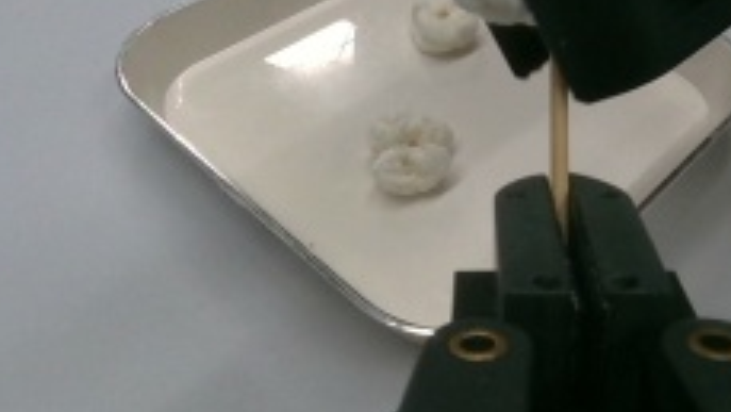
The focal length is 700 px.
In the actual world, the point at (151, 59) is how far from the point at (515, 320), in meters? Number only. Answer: 0.17
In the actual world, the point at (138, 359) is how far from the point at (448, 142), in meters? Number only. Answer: 0.10
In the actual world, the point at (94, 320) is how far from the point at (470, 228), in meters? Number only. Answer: 0.09
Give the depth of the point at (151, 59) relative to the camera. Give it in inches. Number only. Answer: 9
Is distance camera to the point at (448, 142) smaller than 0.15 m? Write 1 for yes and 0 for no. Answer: 0
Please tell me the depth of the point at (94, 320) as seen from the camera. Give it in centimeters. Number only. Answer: 18
